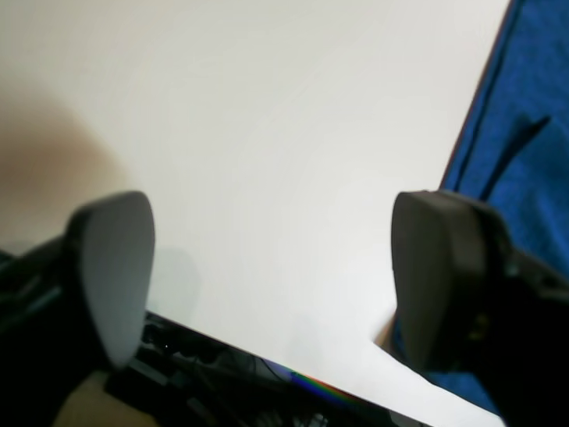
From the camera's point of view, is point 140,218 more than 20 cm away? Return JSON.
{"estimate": false}
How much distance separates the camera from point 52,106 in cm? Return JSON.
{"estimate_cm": 18.3}
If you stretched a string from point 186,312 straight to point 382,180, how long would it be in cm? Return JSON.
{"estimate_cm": 11.7}
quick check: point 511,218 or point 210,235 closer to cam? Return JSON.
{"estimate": "point 210,235"}
